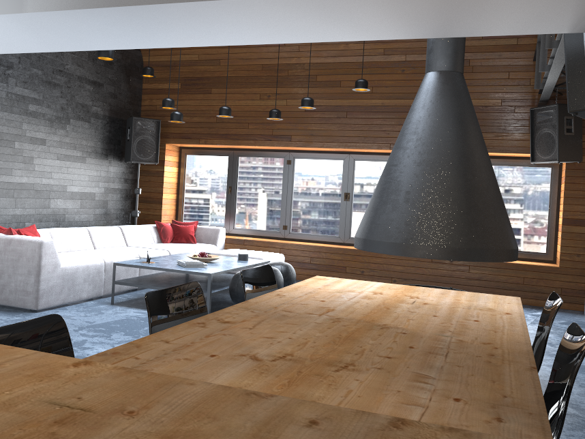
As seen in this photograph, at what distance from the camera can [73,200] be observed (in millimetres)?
8371

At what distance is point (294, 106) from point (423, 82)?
4524 mm

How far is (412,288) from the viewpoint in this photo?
351 centimetres

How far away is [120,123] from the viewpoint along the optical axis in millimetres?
9280

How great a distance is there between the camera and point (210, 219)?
9.93 metres

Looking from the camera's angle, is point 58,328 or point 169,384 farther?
point 58,328

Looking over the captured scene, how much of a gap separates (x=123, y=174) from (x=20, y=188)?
2204 millimetres

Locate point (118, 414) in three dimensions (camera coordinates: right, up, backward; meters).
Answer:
(-0.21, -0.23, -0.73)

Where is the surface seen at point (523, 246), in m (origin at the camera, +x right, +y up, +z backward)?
(3.16, -0.37, -8.41)

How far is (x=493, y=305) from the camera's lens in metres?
3.08

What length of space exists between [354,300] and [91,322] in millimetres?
3171

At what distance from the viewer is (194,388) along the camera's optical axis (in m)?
0.84

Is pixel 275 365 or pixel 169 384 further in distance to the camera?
pixel 275 365

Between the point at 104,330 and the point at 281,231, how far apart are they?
188 inches

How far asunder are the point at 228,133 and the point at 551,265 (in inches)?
194

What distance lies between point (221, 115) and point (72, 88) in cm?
239

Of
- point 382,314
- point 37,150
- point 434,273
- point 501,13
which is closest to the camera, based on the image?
point 382,314

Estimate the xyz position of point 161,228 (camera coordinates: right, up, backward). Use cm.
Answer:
(-190, -13, -874)

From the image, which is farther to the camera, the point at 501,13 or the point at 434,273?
the point at 434,273

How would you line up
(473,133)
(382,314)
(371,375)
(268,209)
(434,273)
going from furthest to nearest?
(268,209) > (434,273) > (473,133) > (382,314) > (371,375)

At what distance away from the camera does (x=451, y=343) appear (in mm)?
2164

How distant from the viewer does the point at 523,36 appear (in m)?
7.81

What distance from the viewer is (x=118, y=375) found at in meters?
0.88
